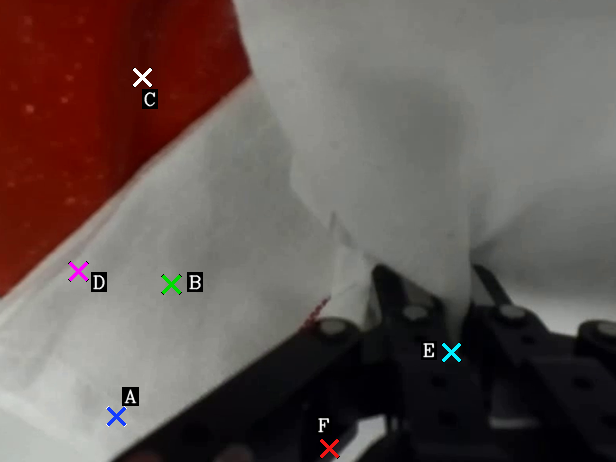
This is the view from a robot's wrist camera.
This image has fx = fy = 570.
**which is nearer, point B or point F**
point F

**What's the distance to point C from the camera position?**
14.6 cm

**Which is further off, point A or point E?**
point A

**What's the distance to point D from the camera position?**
17.0 cm

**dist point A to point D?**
5.2 cm

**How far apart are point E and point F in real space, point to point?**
3.3 cm

